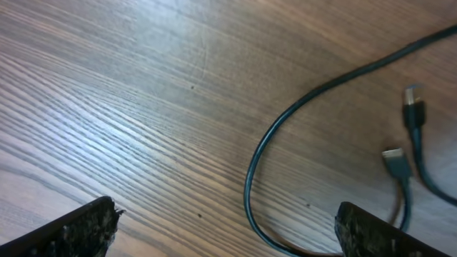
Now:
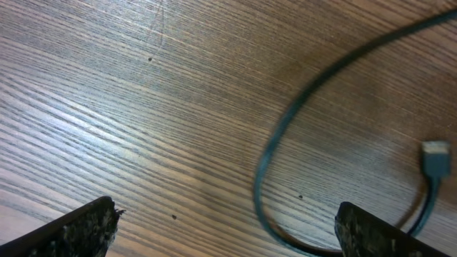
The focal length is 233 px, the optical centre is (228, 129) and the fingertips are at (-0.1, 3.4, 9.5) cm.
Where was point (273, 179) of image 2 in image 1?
[283, 188]
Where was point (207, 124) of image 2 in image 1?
[232, 140]
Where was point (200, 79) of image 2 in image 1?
[230, 105]
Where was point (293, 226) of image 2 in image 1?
[301, 231]
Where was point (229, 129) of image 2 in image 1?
[250, 145]
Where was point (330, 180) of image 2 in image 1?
[333, 193]
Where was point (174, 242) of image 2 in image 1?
[197, 238]
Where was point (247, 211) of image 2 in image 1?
[262, 215]
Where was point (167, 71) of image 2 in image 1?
[205, 97]
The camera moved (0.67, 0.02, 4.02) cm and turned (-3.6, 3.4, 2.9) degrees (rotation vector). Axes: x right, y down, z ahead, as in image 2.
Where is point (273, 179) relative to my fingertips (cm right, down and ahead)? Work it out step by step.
Match in image 1: (283, 188)
Lens distortion: small
With the camera's turn undone = (283, 188) rotated by (3.6, -3.4, -2.9) degrees = (270, 170)
Shift in y = 170 - 179 = -9 px, too small to triangulate
Estimated depth ≈ 17.5 cm
Right of the camera = (x - centre x) · depth / focal length = (273 - 228) · 17.5 / 233 = 3.4 cm
Down from the camera = (y - centre y) · depth / focal length = (179 - 129) · 17.5 / 233 = 3.8 cm
From the fingertips = (right, down, depth) - fingertips = (3.4, 3.8, 17.5) - (-0.1, 3.4, 9.5) = (3.5, 0.4, 8.0) cm
Between the fingers? no
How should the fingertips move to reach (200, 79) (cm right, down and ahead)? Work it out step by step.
Match in image 1: (230, 105)
Lens distortion: small, but the shift is too small to rely on once the turn is undone
Estimated depth ≈ 14.9 cm
Right of the camera = (x - centre x) · depth / focal length = (200 - 228) · 14.9 / 233 = -1.8 cm
Down from the camera = (y - centre y) · depth / focal length = (79 - 129) · 14.9 / 233 = -3.2 cm
From the fingertips = (right, down, depth) - fingertips = (-1.8, -3.2, 14.9) - (-0.1, 3.4, 9.5) = (-1.7, -6.6, 5.4) cm
Between the fingers? no
